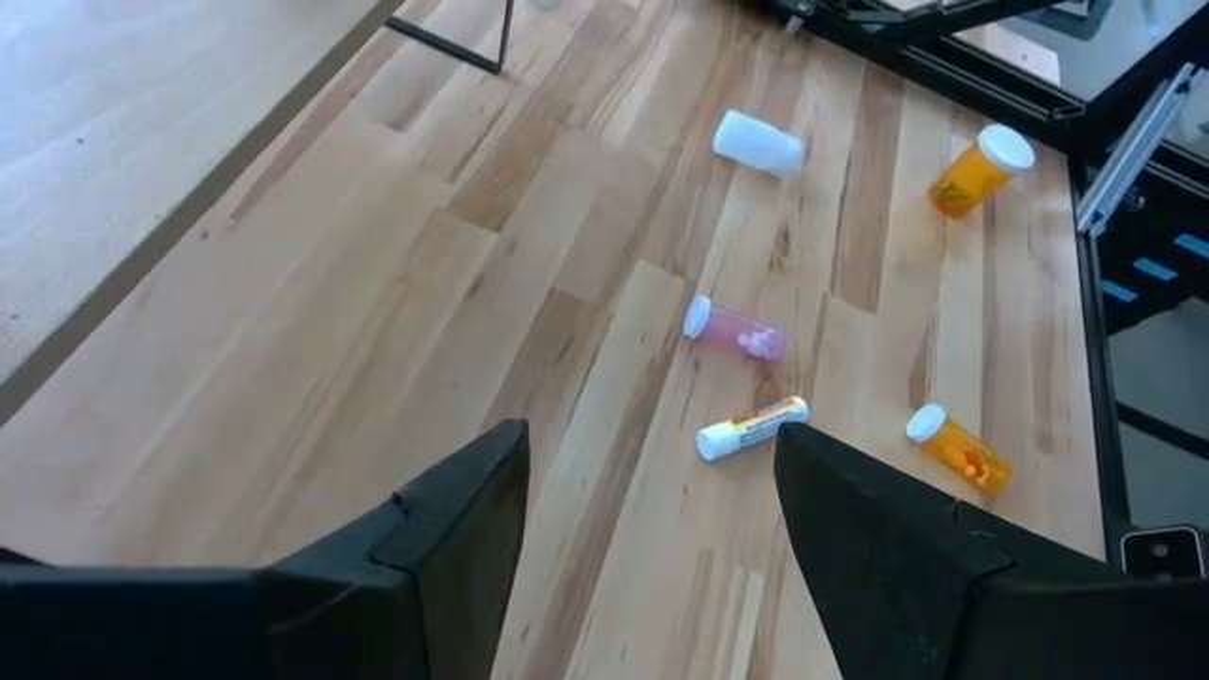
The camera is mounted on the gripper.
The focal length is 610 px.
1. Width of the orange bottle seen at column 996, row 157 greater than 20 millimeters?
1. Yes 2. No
1. Yes
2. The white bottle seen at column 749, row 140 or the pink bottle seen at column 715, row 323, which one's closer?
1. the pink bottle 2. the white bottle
1. the pink bottle
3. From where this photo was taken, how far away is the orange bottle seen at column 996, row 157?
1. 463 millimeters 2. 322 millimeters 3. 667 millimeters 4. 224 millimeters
1. 463 millimeters
